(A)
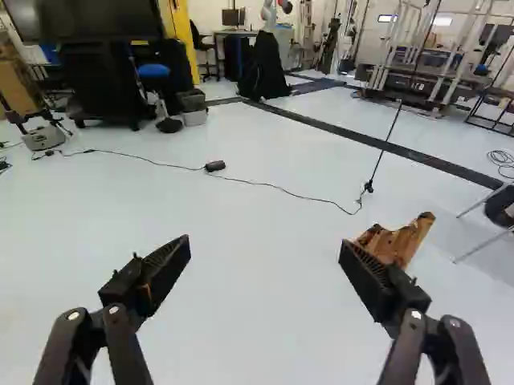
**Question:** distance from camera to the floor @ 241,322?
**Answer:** 0.85 m

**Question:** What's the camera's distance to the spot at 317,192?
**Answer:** 1.60 m

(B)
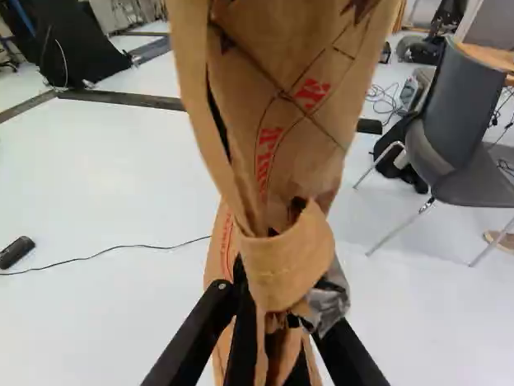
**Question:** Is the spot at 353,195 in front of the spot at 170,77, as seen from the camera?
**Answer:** Yes

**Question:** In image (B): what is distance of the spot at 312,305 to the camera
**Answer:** 0.10 m

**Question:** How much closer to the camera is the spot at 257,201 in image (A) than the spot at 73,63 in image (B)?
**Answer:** 0.95 m

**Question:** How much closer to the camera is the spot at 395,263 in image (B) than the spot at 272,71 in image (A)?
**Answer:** 2.59 m

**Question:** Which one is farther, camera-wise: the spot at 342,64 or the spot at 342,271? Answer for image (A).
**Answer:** The spot at 342,64

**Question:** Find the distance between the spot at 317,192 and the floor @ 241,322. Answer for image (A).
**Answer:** 1.11 m

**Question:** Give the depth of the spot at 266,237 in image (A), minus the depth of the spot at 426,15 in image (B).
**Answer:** -3.17 m

